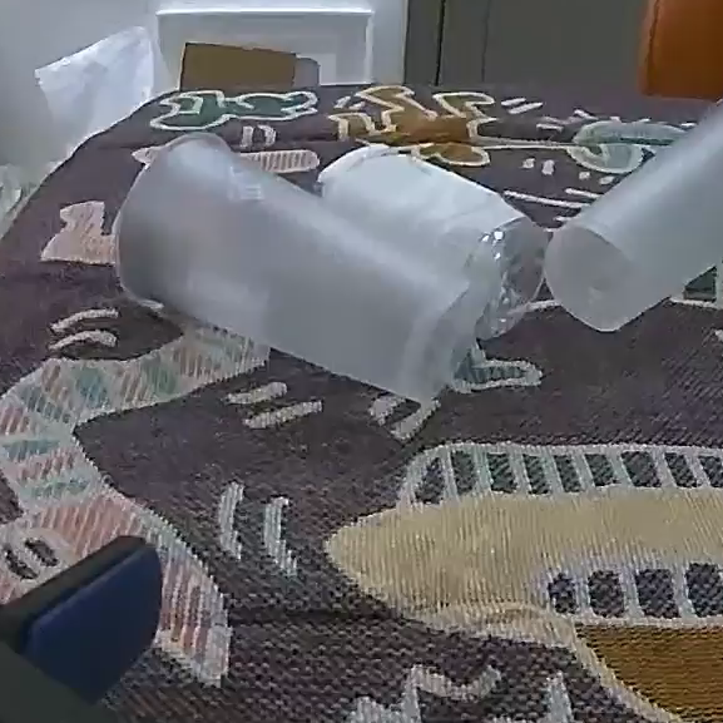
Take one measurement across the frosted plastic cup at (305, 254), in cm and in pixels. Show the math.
True span ≈ 6.4 cm
Endpoints: (271, 347), (324, 204)
Apparent span = √((324 - 271)² + (347 - 204)²) = 153 px
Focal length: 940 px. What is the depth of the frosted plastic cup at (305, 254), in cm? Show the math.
Depth = focal length × true span / apparent span = 940 × 6.4 / 153 = 39.3 cm
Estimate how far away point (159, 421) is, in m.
0.356
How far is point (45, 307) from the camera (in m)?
0.416
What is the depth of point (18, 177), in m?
1.765
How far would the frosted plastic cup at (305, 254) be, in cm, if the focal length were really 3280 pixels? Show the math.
Depth = focal length × true span / apparent span = 3280 × 6.4 / 153 = 137.2 cm
